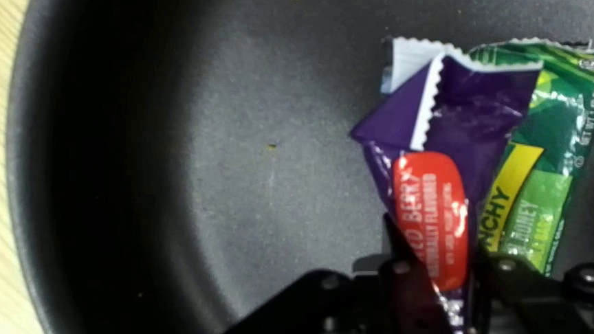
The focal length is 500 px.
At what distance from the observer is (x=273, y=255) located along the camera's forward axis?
0.207 m

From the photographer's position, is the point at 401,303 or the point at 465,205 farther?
the point at 465,205

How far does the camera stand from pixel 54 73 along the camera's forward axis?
0.470 ft

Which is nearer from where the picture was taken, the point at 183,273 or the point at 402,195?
the point at 402,195

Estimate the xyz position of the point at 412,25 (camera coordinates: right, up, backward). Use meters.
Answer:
(0.039, 0.048, -0.171)

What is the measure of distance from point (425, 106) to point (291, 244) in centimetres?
9.2

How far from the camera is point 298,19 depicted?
0.588 feet

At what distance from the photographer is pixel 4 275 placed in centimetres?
24.5

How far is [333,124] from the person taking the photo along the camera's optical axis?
18.7 cm

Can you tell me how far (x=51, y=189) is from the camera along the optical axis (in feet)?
0.516

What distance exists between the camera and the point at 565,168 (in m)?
0.150

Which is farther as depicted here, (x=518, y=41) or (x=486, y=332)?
(x=518, y=41)

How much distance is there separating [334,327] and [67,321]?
0.327ft

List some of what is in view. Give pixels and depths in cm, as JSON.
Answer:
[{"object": "purple bar wrapper", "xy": [474, 110], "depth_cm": 13.4}]

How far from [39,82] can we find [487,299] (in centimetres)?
13.0

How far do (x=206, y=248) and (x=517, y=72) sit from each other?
0.453ft

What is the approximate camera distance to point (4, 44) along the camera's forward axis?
0.209m

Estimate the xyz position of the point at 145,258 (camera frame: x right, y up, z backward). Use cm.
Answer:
(-6.0, -3.6, -20.2)
